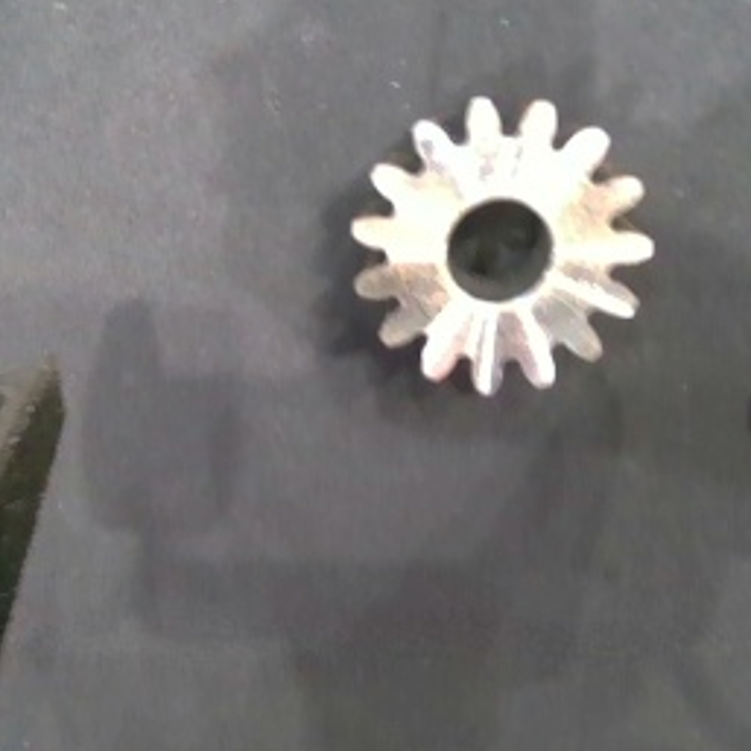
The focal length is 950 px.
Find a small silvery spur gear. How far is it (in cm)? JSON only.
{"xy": [498, 238], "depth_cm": 14.6}
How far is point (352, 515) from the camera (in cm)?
17.8
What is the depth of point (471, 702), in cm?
18.9
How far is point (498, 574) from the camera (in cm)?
17.9
